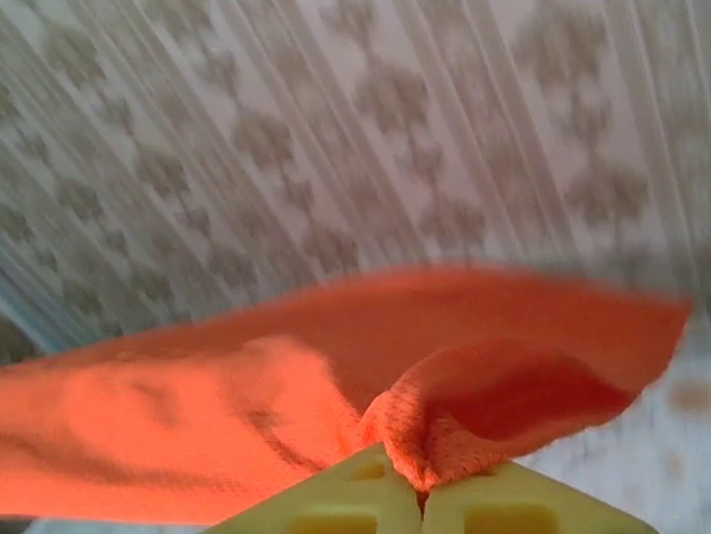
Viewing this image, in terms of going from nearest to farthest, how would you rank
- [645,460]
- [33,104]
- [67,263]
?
1. [645,460]
2. [33,104]
3. [67,263]

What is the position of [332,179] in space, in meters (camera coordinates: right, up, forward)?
(-0.020, 0.083, 0.573)

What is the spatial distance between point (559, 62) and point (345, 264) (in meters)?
0.31

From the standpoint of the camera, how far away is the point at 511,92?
45.2cm

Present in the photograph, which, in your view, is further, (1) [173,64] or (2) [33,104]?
(2) [33,104]

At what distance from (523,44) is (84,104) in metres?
0.44

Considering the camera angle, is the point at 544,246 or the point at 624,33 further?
the point at 544,246

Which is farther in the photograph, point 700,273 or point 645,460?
point 700,273

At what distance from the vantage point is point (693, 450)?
1.478 ft

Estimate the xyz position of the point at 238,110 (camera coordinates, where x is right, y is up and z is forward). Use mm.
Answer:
(-106, 142, 558)

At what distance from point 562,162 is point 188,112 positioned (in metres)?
0.35

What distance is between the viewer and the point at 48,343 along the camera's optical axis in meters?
0.91

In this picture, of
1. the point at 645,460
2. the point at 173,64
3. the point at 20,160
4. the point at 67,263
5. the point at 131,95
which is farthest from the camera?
the point at 67,263

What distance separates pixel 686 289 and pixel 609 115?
0.610 feet

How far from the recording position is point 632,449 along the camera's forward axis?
0.48m

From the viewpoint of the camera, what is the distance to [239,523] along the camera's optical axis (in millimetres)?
70

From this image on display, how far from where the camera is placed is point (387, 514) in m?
0.07

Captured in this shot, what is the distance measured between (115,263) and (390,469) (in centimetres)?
76.8

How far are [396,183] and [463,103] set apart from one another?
106 mm

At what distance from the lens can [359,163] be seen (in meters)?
0.55

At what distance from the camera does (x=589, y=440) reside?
504 millimetres

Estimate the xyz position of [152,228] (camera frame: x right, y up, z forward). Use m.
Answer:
(-0.230, 0.044, 0.716)

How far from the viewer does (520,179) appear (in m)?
0.50
